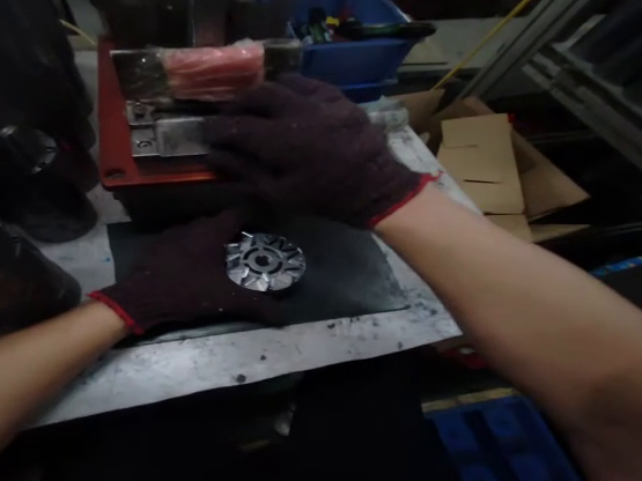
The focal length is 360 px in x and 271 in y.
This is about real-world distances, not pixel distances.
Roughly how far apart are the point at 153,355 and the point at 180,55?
11.78 inches

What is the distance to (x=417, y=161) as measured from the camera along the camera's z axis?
19.59 inches

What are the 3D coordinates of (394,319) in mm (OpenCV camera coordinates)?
(66, 99, 360)

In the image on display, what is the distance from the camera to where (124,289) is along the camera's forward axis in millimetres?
245

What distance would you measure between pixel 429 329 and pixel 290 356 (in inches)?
5.29

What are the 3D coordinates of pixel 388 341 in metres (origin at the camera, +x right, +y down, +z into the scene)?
(0.059, 0.122, 0.346)

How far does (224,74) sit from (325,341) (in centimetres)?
29.2

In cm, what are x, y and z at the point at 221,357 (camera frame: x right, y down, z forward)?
(-8.4, 13.4, 29.5)

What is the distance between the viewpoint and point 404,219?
0.848ft

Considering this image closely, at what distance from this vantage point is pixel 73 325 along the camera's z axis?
0.221m

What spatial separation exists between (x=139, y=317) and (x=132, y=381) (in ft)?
0.269

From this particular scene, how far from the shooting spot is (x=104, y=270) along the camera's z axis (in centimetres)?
31.4

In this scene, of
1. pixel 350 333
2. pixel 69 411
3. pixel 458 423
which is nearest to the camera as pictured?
pixel 69 411

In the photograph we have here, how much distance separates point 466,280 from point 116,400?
11.13 inches

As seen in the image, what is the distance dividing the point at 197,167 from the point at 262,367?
22.5 cm

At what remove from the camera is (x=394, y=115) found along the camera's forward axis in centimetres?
47.4

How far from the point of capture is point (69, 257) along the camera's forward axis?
0.312 m

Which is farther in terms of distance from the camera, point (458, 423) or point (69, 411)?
point (458, 423)

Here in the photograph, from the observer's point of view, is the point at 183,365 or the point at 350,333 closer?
the point at 183,365

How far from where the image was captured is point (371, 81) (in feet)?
1.499

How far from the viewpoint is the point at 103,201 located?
13.92 inches

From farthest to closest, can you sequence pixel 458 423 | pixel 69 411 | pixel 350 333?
pixel 458 423
pixel 350 333
pixel 69 411
